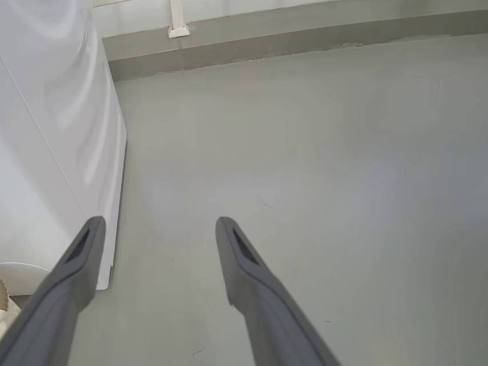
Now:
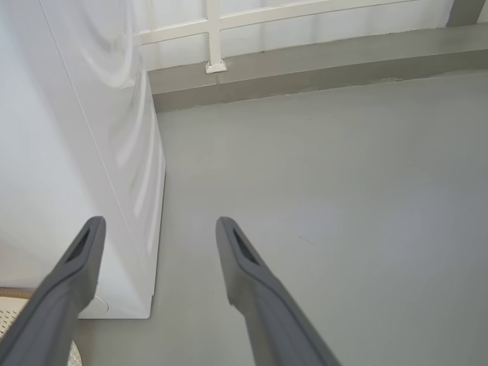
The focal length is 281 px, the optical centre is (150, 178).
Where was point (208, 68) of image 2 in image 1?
[171, 33]
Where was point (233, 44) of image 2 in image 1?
[196, 7]
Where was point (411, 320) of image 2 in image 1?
[360, 274]
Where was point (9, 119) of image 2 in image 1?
out of view
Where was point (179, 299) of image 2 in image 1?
[139, 268]
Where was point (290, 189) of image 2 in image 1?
[250, 154]
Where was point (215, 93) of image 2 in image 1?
[179, 59]
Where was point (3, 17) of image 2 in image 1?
out of view
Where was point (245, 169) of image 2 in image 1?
[207, 137]
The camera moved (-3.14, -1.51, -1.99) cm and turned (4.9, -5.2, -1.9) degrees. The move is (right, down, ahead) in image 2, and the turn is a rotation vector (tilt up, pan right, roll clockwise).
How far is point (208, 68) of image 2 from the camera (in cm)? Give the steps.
Match in image 1: (171, 33)
Lens distortion: small
Without the rotation = (171, 33) rotated by (-4.9, 5.2, 1.9) degrees = (200, 62)
Disparity in x = 200 − 208 = -8 px, too small to triangulate
Depth ≈ 100.1 cm
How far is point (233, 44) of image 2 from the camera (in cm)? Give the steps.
Match in image 1: (196, 7)
Lens distortion: small
Without the rotation = (196, 7) rotated by (-4.9, 5.2, 1.9) degrees = (225, 37)
Disparity in x = 225 − 233 = -8 px, too small to triangulate
Depth ≈ 108.7 cm
